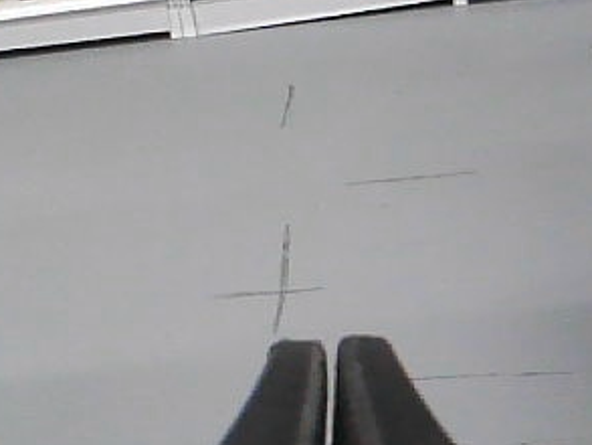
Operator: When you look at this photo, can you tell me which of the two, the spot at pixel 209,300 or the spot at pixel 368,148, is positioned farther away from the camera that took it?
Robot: the spot at pixel 368,148
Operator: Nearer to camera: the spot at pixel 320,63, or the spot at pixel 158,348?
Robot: the spot at pixel 158,348
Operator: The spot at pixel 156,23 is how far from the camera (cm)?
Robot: 321 centimeters
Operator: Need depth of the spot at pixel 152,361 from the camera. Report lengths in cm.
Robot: 173 centimeters
